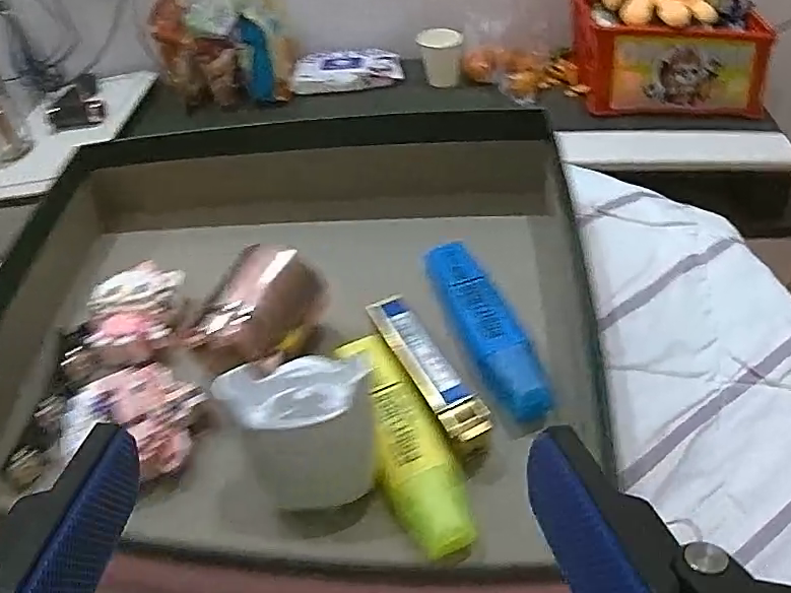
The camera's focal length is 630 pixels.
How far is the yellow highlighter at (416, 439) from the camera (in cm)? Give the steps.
True span: about 2.8 cm
Edge pixels: (375, 461), (440, 428)
Span in the image = sqrt((440 - 375)^2 + (461 - 428)^2) = 73 px
Depth = focal length * true span / span in the image = 630 * 2.8 / 73 = 24.2 cm
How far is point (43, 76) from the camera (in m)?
1.249
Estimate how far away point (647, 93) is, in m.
0.898
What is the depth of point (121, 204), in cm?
38.6
